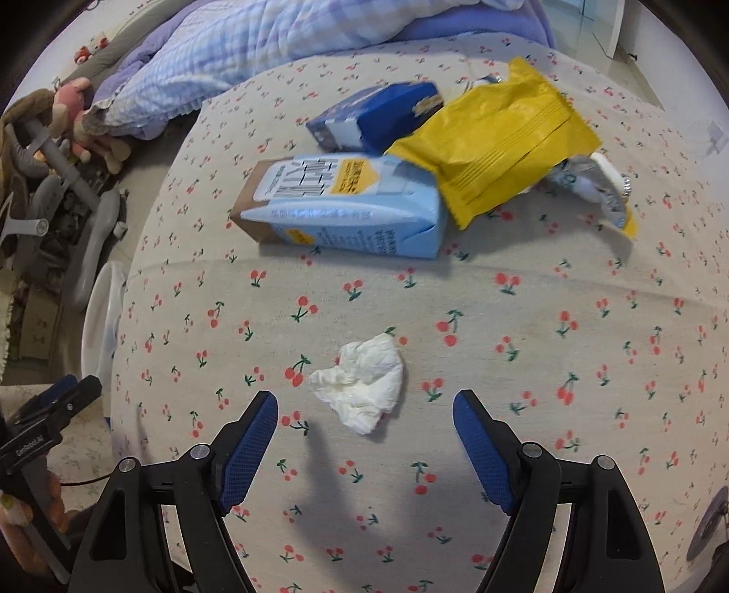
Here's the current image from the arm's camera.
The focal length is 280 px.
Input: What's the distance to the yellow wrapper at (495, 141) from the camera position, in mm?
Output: 104 mm.
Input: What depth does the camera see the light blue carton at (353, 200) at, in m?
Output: 0.129 m.
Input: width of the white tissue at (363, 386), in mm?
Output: 41 mm.
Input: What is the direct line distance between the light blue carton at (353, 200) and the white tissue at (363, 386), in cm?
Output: 8.9 cm.
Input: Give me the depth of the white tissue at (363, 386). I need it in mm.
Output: 129 mm.
